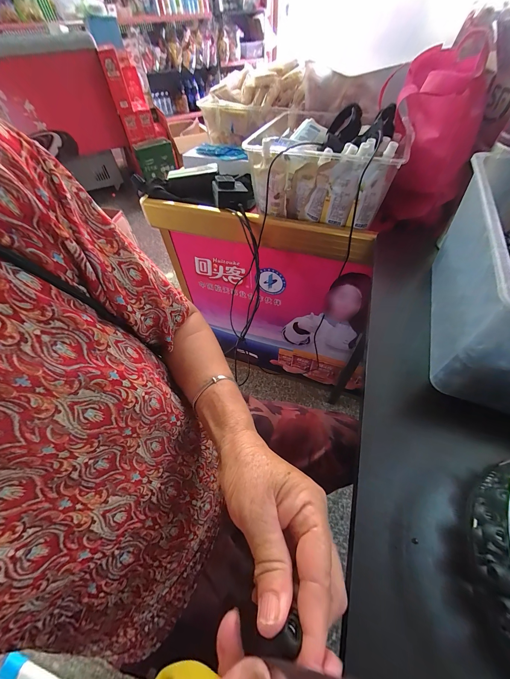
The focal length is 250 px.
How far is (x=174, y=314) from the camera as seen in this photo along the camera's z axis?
28.8 centimetres

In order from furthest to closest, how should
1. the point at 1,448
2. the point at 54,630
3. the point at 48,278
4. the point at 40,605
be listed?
the point at 54,630 > the point at 40,605 > the point at 48,278 > the point at 1,448

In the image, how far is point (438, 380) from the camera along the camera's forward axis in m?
0.27

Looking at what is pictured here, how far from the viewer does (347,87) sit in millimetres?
553

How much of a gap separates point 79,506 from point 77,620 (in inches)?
4.62

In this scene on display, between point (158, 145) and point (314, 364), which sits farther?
point (158, 145)

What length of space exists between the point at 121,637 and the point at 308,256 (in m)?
0.67

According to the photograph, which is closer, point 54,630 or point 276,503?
point 276,503

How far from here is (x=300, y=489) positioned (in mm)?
168

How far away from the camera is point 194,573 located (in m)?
0.32

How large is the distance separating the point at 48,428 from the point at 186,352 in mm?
143

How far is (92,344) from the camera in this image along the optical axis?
187 millimetres

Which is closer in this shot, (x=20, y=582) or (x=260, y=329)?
(x=20, y=582)

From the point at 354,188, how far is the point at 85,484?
57.3cm

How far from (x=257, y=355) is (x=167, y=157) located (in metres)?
1.79

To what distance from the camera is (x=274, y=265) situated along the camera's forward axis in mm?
636

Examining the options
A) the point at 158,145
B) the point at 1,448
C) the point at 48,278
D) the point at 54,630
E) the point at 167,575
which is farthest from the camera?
the point at 158,145

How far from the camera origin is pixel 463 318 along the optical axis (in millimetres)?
236

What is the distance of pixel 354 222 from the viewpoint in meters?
0.50

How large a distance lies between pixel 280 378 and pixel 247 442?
2.962 ft

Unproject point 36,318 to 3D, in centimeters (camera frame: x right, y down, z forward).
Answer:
(-13.6, -1.3, 15.3)

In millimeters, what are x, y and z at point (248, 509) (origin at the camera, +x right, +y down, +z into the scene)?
(-4, 113, 162)

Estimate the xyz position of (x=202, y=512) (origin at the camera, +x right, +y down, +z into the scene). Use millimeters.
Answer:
(-63, 207, 294)
